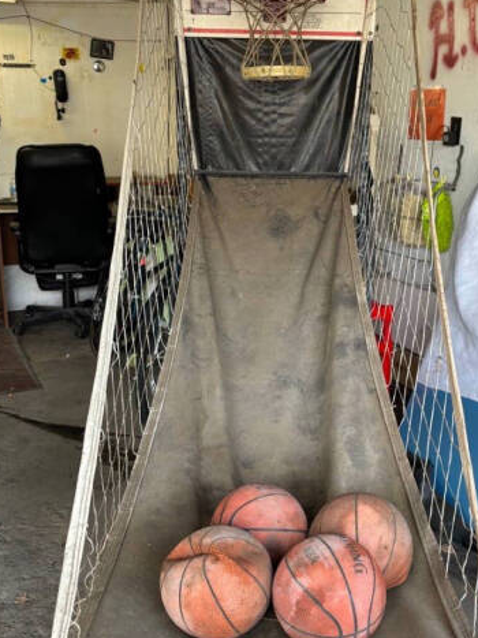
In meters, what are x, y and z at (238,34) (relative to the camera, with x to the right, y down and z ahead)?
(0.00, -1.01, 2.69)

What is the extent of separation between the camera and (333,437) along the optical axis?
6.67 feet

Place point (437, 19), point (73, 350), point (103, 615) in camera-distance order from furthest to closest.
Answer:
point (73, 350) > point (437, 19) > point (103, 615)

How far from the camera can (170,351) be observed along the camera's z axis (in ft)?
7.31

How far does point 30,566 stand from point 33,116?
12.4ft

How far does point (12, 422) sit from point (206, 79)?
5.80 feet

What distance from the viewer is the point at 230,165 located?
2.81 meters

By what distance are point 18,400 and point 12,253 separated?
1.72 metres

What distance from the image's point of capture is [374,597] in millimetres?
1434

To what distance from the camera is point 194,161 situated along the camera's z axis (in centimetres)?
275

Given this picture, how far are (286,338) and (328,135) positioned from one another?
34.9 inches

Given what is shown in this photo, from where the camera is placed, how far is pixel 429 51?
10.2 feet

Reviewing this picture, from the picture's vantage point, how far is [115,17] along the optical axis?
5.38 m

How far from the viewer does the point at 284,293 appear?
7.81ft

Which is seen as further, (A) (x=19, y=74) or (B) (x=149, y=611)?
(A) (x=19, y=74)

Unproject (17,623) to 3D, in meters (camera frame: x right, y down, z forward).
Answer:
(-0.61, 0.84, 2.13)

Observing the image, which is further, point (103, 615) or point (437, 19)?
point (437, 19)

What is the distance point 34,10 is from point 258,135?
3162mm

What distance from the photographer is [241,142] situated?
279cm

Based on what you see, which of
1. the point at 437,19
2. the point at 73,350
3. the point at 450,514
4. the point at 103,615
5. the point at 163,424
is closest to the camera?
the point at 103,615

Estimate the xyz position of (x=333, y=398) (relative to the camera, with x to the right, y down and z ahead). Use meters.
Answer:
(0.27, 0.22, 2.10)

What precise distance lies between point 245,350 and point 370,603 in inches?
39.1

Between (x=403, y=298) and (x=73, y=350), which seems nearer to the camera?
(x=403, y=298)
